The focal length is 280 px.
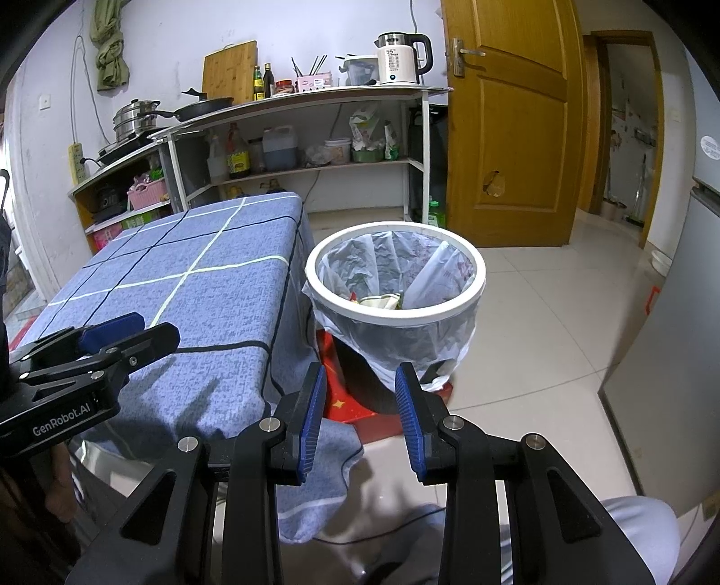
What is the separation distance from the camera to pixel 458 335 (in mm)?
327

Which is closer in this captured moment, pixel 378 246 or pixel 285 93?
pixel 378 246

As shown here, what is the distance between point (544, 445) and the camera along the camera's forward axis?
2.37 inches

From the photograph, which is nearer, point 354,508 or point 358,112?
point 354,508

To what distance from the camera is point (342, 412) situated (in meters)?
0.477

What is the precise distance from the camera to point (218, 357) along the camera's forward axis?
8.21 inches

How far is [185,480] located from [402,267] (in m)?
0.463

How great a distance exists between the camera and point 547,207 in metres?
1.116

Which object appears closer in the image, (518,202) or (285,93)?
(285,93)

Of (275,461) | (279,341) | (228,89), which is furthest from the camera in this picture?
(228,89)

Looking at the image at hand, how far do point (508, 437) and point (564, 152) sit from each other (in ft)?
4.337

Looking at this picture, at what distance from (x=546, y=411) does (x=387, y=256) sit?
54.8 cm

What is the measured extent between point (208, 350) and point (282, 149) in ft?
3.870

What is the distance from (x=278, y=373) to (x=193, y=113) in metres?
1.198

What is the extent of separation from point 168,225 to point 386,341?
1.976ft

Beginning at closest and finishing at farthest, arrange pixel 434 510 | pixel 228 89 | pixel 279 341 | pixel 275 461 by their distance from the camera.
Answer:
1. pixel 275 461
2. pixel 279 341
3. pixel 434 510
4. pixel 228 89

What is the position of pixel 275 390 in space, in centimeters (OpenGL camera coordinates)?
(-7.5, -7.9, -23.4)

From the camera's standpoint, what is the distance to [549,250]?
1220 millimetres

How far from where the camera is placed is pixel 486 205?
3.636 ft

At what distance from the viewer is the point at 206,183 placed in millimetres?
1142

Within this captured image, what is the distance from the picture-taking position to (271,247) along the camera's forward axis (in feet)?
1.216

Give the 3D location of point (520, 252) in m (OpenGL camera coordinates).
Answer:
(0.808, 0.251, -1.203)

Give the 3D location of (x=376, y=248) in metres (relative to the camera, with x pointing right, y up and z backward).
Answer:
(0.031, 0.093, -0.472)
